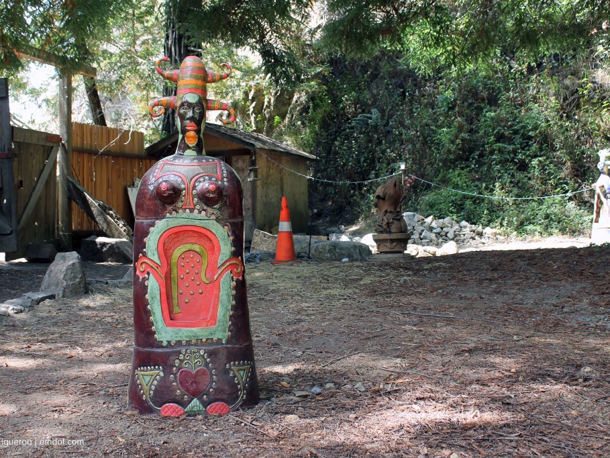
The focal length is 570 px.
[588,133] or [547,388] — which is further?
[588,133]

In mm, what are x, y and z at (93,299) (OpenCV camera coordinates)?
(-2070, 687, 5551)

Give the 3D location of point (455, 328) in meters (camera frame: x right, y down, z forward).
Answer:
(1.12, 0.74, 4.24)

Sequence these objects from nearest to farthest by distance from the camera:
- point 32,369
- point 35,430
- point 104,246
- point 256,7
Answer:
point 35,430
point 32,369
point 256,7
point 104,246

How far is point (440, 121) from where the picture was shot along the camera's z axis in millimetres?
15804

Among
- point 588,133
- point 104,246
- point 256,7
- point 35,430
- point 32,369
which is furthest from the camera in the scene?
point 588,133

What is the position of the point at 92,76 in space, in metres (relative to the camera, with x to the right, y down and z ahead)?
(-3.14, -2.25, 8.37)

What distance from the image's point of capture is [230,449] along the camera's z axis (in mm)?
2265

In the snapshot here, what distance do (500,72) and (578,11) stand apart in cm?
842

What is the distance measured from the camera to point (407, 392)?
2.85m

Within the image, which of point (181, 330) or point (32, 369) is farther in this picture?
point (32, 369)

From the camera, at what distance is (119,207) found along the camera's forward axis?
36.9 feet

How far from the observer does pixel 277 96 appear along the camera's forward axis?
1714cm

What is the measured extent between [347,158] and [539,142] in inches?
213

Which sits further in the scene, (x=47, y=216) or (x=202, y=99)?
(x=47, y=216)

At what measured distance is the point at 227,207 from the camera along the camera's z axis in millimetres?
2730

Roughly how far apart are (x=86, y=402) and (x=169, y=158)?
1278 millimetres

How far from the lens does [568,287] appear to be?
5.58 meters

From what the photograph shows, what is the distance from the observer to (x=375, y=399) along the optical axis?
9.16 feet

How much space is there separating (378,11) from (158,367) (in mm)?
5471

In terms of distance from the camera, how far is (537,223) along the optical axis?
13.3 m

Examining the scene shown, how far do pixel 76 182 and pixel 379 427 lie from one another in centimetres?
829

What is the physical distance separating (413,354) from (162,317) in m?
1.66
